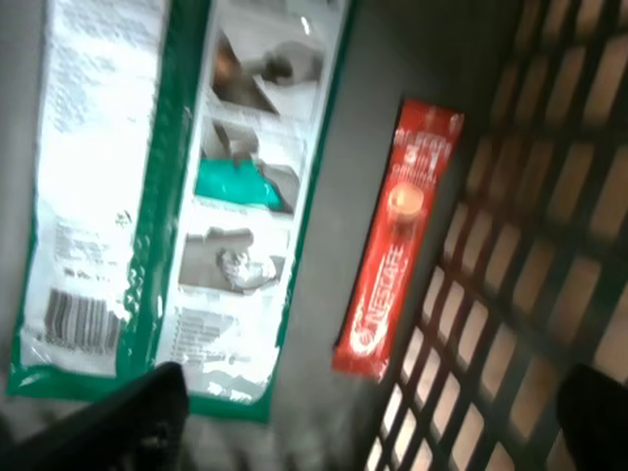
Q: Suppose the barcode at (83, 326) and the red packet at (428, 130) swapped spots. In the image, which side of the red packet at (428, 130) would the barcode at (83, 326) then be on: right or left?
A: right
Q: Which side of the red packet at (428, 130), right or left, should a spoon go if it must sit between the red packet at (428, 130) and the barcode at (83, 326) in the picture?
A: left
